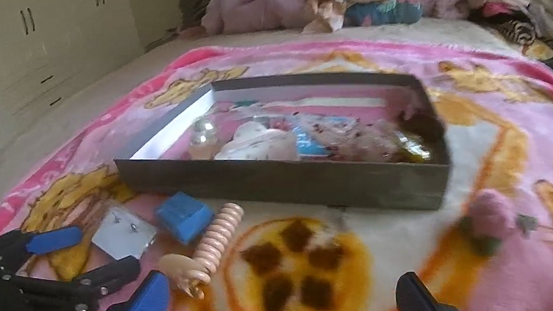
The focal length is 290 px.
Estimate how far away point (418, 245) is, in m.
0.173
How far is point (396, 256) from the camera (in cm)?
17.1
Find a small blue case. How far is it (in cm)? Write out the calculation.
Location: (185, 215)
Endpoints: (169, 233), (198, 199)
Apparent span = √((198 − 169)² + (233 − 199)²) = 45 px
Physical span ≈ 3.3 cm
Depth = focal length × physical span / apparent span = 290 × 3.3 / 45 = 21.3 cm
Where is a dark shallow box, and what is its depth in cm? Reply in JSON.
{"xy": [285, 179], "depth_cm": 21.4}
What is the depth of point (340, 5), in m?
0.978
